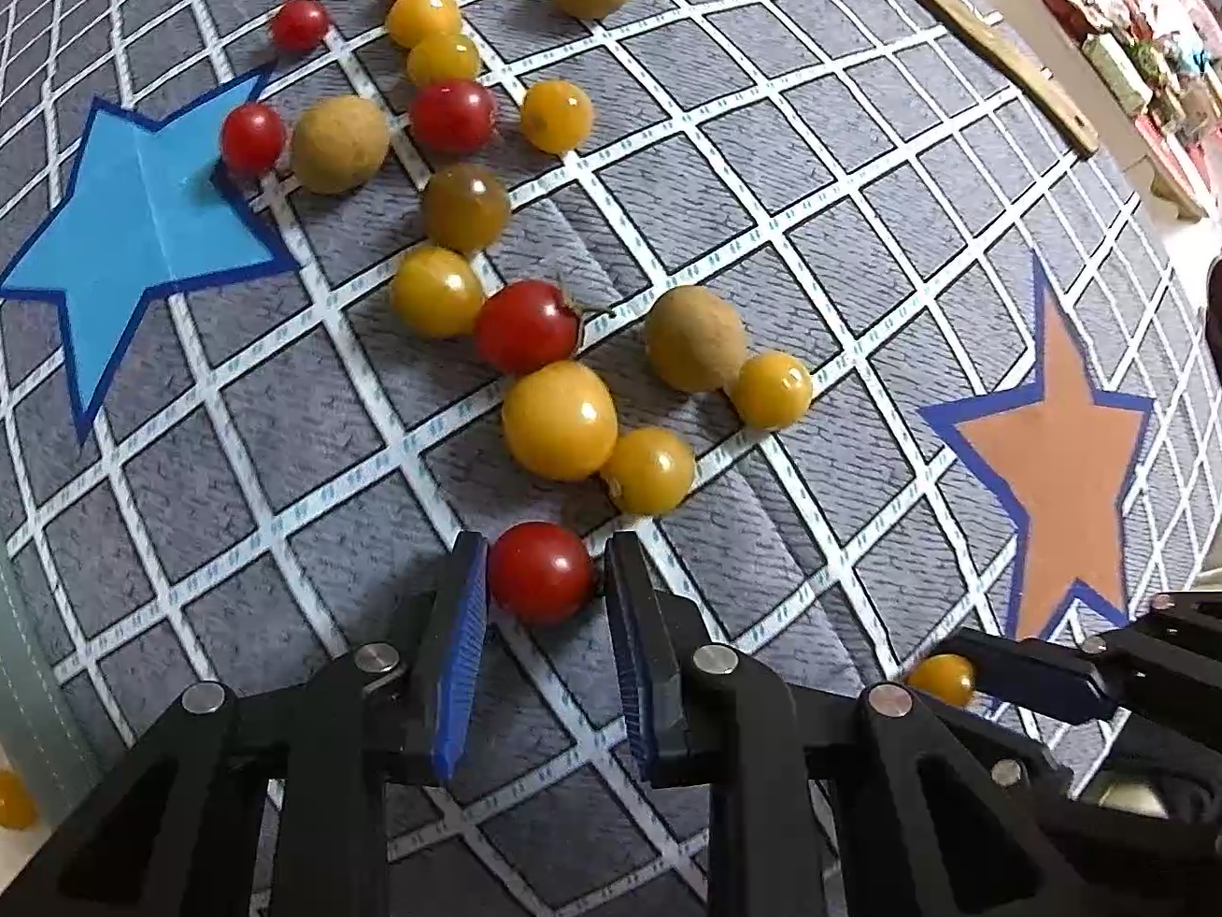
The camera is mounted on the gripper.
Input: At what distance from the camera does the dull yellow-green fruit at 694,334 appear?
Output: 12.1 cm.
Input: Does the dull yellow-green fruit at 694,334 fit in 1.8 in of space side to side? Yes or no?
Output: yes
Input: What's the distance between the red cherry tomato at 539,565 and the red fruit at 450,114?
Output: approx 11.2 cm
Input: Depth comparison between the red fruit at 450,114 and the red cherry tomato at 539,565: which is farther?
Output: The red fruit sits farther back.
